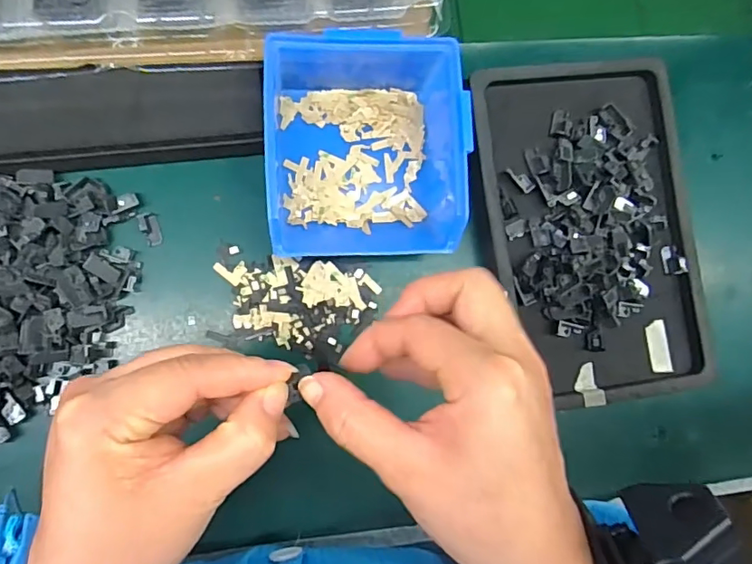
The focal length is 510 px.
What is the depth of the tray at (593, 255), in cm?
37.0
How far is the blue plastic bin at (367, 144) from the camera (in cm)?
33.9
